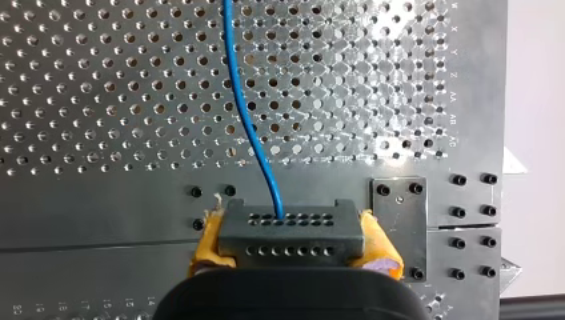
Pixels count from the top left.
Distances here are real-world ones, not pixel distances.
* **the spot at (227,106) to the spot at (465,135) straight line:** 220 millimeters
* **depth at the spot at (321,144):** 364 millimeters
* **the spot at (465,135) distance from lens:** 370 millimeters
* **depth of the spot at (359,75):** 358 millimeters
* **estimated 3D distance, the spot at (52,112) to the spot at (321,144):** 235 millimeters
